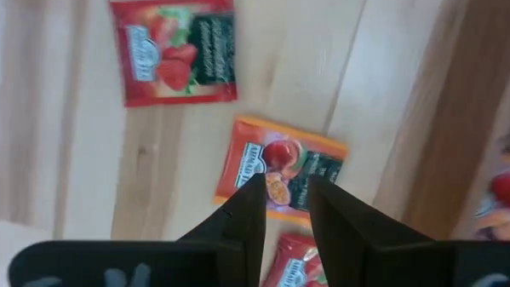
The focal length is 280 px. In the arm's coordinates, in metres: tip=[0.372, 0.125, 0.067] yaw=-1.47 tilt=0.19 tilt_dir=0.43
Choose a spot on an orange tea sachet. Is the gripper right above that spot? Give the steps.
Orange tea sachet: pixel (282, 171)
Where the gripper would land: (284, 143)
Gap right in the image ≈ -0.001 m
Gap up in the image ≈ -0.019 m
Image right, in the arm's axes = (cos(yaw), sin(yaw)) = (cos(-1.47), sin(-1.47)) = (0.101, -0.995)
Image up, in the arm's axes = (-sin(yaw), cos(yaw)) = (0.995, 0.101)
Move = gap right · image right + gap up · image up = -0.001 · (0.101, -0.995) + (-0.019) · (0.995, 0.101) = (-0.019, -0.001) m
Goal = tip + move = (0.372, 0.125) + (-0.019, -0.001) = (0.353, 0.124) m
Distance to move = √((-0.019)² + (-0.001)²) = 0.019 m
Lined up (within 0.02 m)? 0.019 < 0.02, so yes
